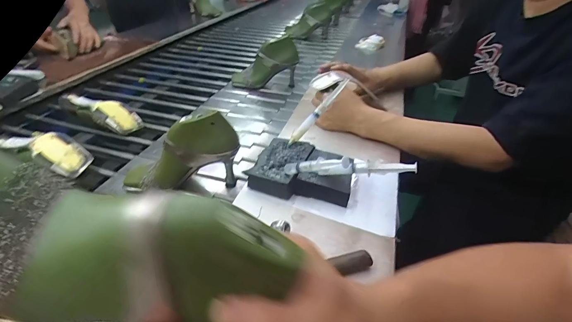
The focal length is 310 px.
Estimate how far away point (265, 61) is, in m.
0.956
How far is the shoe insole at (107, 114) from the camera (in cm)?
77.7
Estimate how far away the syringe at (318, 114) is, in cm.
55.8
